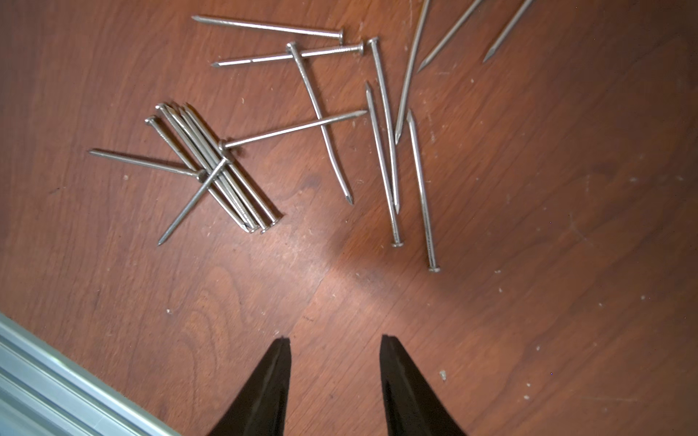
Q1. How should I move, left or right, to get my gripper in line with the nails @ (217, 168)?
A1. left

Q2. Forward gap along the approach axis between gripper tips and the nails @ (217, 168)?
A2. ~6.0 centimeters

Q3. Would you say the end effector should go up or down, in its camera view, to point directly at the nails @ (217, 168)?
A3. up

